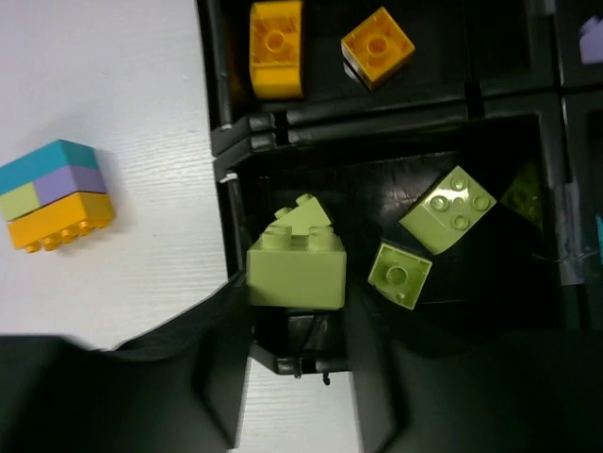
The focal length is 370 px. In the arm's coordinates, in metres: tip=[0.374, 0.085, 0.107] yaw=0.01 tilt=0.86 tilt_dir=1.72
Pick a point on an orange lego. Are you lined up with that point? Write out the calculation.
Orange lego: pixel (375, 47)
Going straight down, the gripper lands at: (298, 277)
Error right in the picture ~ 0.032 m
Error up in the picture ~ 0.127 m
Picture right, in the arm's axes = (cos(yaw), sin(yaw)) = (cos(0.01), sin(0.01)) = (1.000, 0.010)
Picture up, in the arm's axes = (-sin(yaw), cos(yaw)) = (-0.010, 1.000)
Move = error right * picture right + error up * picture up = 0.032 * (1.000, 0.010) + 0.127 * (-0.010, 1.000) = (0.031, 0.127) m
Goal = tip + move = (0.374, 0.085) + (0.031, 0.127) = (0.405, 0.212) m
Distance to move = sqrt(0.031**2 + 0.127**2) = 0.131 m
Lined up (within 0.02 m)? 0.131 >= 0.02, so no
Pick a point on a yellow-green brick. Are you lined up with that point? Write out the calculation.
Yellow-green brick: pixel (17, 202)
Going straight down, the gripper lands at: (298, 277)
Error right in the picture ~ -0.216 m
Error up in the picture ~ 0.036 m
Picture right, in the arm's axes = (cos(yaw), sin(yaw)) = (cos(0.01), sin(0.01)) = (1.000, 0.010)
Picture up, in the arm's axes = (-sin(yaw), cos(yaw)) = (-0.010, 1.000)
Move = error right * picture right + error up * picture up = -0.216 * (1.000, 0.010) + 0.036 * (-0.010, 1.000) = (-0.216, 0.034) m
Goal = tip + move = (0.374, 0.085) + (-0.216, 0.034) = (0.158, 0.119) m
Distance to move = sqrt((-0.216)**2 + 0.034**2) = 0.219 m
Lined up (within 0.02 m)? 0.219 >= 0.02, so no
